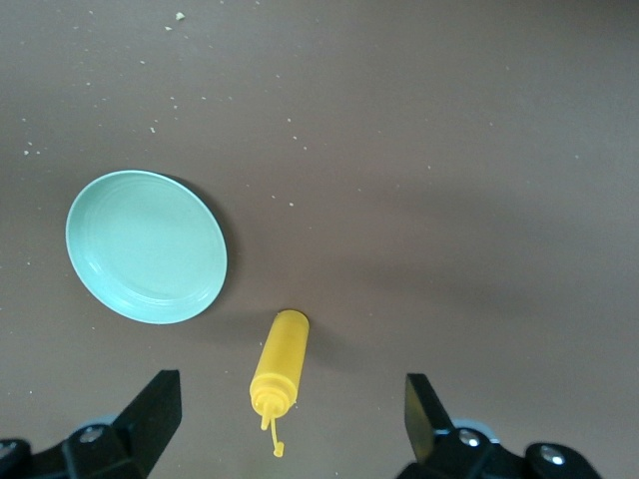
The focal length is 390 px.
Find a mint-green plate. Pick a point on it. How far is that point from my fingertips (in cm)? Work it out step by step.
Where the fingertips would meet: at (296, 381), depth ~ 16.4 cm
Mint-green plate: at (145, 241), depth ~ 48.4 cm
Ahead = object depth - fingertip depth = 48.4 - 16.4 = 32.0 cm
Right of the fingertips ~ -21.2 cm
Down from the fingertips ~ -5.9 cm
Straight-line distance = sqrt(ahead**2 + right**2 + down**2) = sqrt(32.0**2 + (-21.2)**2 + (-5.9)**2) = 38.8 cm
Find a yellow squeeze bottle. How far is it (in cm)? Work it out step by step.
Pixel: (276, 379)
Edge pixels: (253, 375), (298, 386)
Apparent size = sqrt((298 - 253)**2 + (386 - 375)**2) = 46 px
True size ~ 4.6 cm
Distance = focal length * true size / apparent size = 390 * 4.6 / 46 = 39.0 cm
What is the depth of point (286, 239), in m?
0.475
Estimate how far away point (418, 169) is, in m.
0.436
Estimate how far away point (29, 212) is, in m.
0.485
